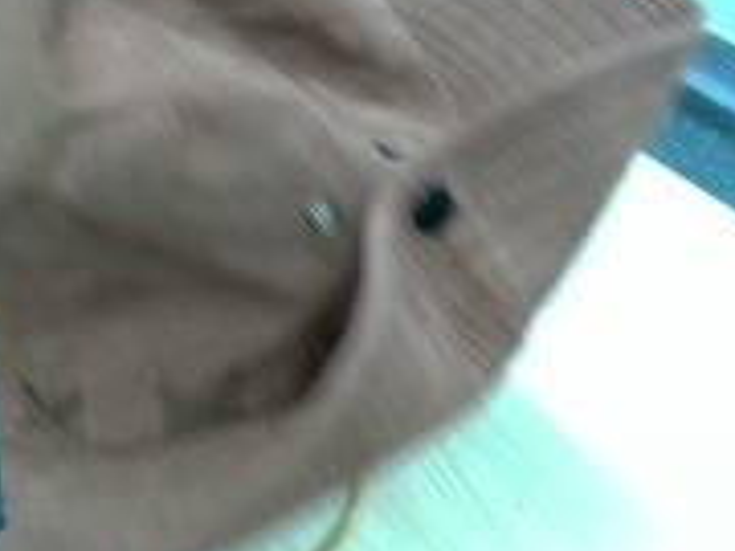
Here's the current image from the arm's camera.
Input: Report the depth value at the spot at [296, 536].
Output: It's 16.0in away.
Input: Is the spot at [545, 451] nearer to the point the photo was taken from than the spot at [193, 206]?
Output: No
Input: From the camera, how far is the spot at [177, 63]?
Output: Depth: 8.2in.
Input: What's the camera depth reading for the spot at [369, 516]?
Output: Estimated at 16.3in.
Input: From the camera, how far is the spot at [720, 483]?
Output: Its depth is about 17.2in.
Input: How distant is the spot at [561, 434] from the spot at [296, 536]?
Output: approx 5.6in
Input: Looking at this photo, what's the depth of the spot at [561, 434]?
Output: 17.7in or so.
